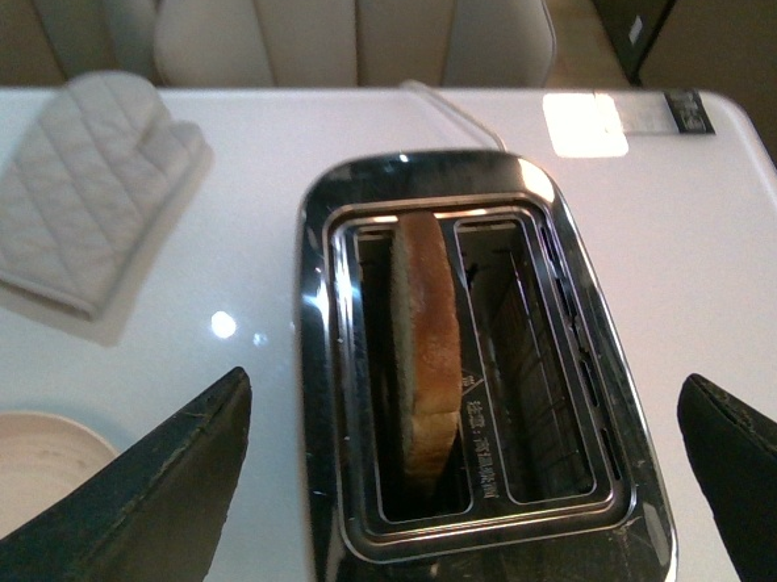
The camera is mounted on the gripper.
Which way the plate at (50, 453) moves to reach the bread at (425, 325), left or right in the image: right.
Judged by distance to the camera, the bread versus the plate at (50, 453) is closer.
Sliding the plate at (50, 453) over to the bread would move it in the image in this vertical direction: up.
